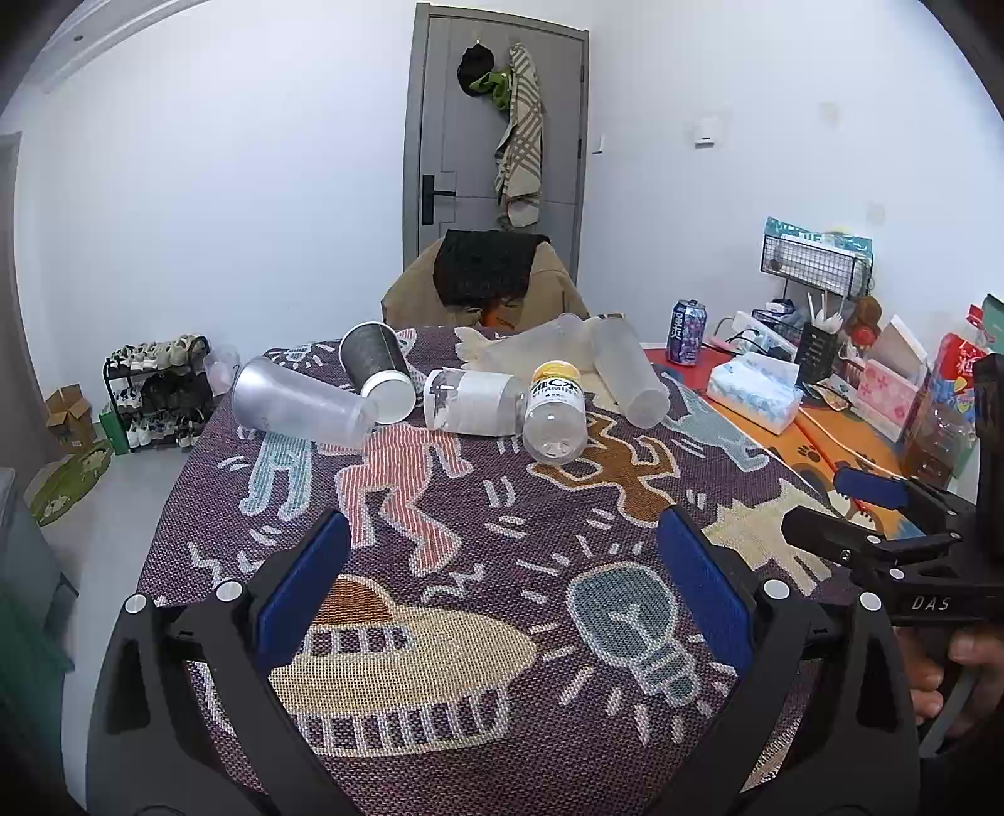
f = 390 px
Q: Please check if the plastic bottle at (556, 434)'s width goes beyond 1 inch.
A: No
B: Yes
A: B
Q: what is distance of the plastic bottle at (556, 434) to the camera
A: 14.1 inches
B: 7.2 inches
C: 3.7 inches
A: A
